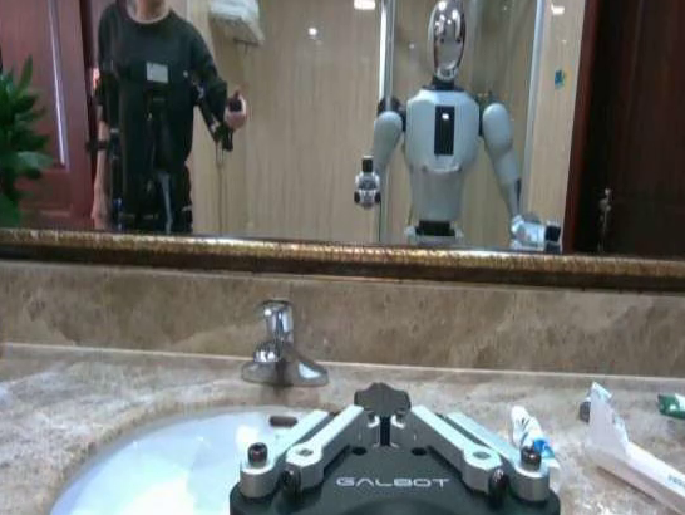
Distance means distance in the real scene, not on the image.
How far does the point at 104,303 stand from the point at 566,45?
225.2 cm

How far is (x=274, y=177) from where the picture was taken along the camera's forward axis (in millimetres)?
2902

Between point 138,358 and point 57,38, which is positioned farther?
point 57,38

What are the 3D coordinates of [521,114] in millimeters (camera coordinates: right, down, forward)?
(1078, -645, 2439)

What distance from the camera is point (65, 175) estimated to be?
1907mm

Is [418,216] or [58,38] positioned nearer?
[418,216]

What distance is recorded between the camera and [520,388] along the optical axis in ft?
2.38

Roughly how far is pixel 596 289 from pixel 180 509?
2.462 feet

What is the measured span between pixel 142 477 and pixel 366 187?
1.01 m

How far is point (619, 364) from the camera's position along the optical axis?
0.77 m

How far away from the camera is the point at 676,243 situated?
53.86 inches

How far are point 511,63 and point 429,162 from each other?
5.383ft

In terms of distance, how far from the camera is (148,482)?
1.741 feet

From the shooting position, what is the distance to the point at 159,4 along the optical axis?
1.50 metres

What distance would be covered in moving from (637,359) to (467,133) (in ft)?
3.01

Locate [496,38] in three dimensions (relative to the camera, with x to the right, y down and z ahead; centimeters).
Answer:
(108.0, -115.5, 285.5)

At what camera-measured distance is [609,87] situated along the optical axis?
174.9 cm

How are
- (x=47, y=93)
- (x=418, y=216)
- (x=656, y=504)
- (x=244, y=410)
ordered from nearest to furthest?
(x=656, y=504)
(x=244, y=410)
(x=418, y=216)
(x=47, y=93)

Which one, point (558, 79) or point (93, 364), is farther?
point (558, 79)

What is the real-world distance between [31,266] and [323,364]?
56.5 cm

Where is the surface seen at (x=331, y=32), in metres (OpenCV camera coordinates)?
(-0.073, -1.166, 2.852)

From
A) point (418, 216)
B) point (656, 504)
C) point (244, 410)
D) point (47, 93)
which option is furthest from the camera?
point (47, 93)

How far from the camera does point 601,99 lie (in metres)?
1.76
